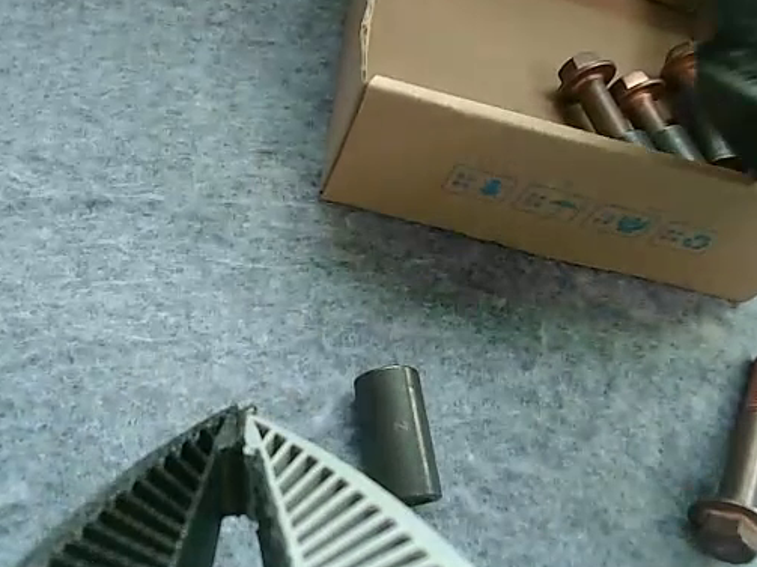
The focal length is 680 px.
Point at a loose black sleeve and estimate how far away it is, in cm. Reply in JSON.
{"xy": [398, 435], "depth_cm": 17.3}
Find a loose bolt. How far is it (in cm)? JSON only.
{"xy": [739, 480], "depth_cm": 18.9}
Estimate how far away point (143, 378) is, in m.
0.183
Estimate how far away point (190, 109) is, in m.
0.226
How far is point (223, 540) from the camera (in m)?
0.169
